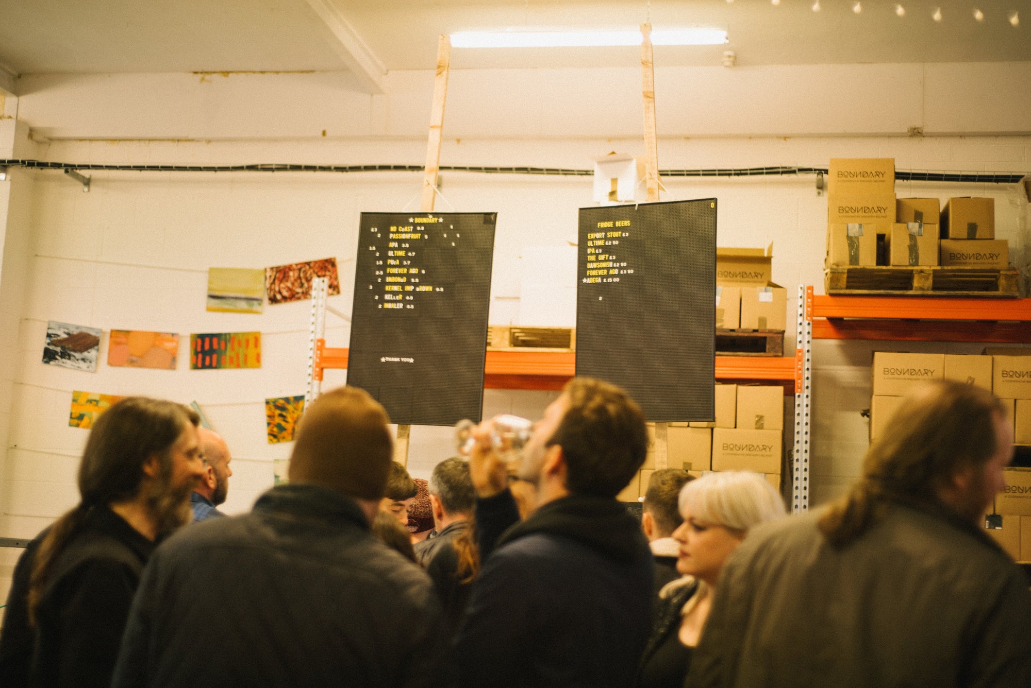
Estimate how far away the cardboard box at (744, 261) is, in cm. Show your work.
Edge pixels: (716, 264), (771, 264)
Actual size ≈ 35.9 cm
Apparent size = 771 − 716 = 55 px
Focal length ≈ 810 px
Distance = focal length × actual size ÷ apparent size = 810 × 35.9 ÷ 55 = 528.7 cm
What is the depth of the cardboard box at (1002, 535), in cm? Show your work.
Edge pixels: (1016, 515), (1016, 561)
Actual size ≈ 26.0 cm
Apparent size = 561 − 515 = 46 px
Distance = focal length × actual size ÷ apparent size = 810 × 26.0 ÷ 46 = 457.8 cm
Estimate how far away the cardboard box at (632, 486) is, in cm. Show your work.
Edge pixels: (644, 471), (619, 500)
Actual size ≈ 24.3 cm
Apparent size = √((644 − 619)² + (500 − 471)²) = 38 px
Distance = focal length × actual size ÷ apparent size = 810 × 24.3 ÷ 38 = 518.0 cm
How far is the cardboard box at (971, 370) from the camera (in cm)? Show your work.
Edge pixels: (944, 373), (992, 372)
Actual size ≈ 27.9 cm
Apparent size = √((992 − 944)² + (373 − 372)²) = 48 px
Distance = focal length × actual size ÷ apparent size = 810 × 27.9 ÷ 48 = 470.8 cm
